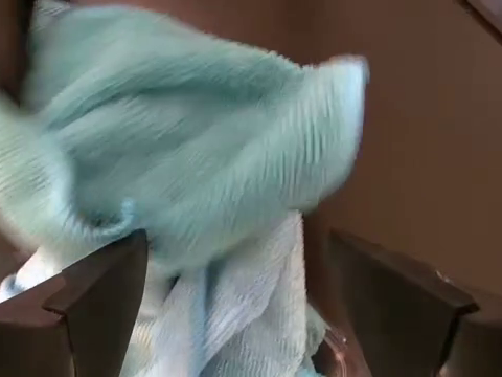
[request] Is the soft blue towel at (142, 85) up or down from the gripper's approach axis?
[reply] Up.
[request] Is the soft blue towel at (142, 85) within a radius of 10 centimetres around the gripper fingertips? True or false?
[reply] True.
